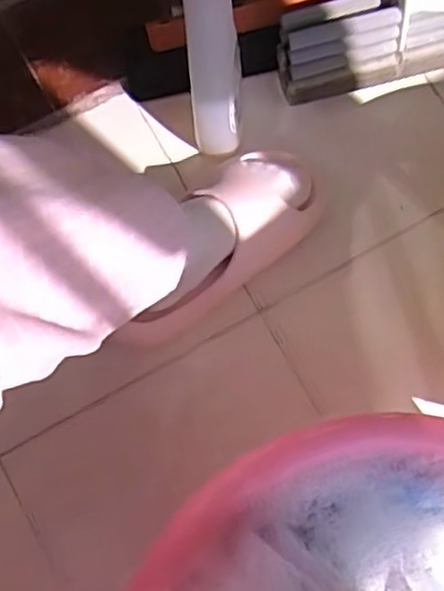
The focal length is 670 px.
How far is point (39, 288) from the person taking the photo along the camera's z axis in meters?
0.37

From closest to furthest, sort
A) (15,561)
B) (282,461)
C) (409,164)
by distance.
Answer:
(282,461) < (15,561) < (409,164)

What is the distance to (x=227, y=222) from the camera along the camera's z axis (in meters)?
0.64

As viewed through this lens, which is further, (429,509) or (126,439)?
(126,439)

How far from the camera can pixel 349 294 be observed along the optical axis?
0.70 meters

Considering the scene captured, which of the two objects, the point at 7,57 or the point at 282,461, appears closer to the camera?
the point at 282,461

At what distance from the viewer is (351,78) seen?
0.72 m

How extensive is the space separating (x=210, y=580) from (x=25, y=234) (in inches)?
11.36

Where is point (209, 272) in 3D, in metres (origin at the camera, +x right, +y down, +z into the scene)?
(-0.011, -0.021, 0.653)

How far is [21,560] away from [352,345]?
0.40 m

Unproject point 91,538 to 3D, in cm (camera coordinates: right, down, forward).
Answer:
(-12.9, 24.3, 66.8)

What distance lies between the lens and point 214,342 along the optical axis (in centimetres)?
70.2

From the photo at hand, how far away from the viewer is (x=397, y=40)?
69.2 centimetres

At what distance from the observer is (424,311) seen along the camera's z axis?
27.64 inches

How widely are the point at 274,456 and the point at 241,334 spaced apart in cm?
21.7

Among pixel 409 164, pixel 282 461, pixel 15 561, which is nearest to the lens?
pixel 282 461

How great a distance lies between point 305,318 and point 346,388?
0.285 ft

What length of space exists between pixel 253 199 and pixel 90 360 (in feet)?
0.76

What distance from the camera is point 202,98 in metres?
0.62

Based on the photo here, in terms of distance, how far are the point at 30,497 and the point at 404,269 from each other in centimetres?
45.0

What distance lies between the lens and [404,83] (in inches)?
29.04

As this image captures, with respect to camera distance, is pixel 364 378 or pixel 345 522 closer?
pixel 345 522

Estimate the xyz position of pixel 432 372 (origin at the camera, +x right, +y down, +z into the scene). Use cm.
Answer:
(22.6, 8.3, 69.6)
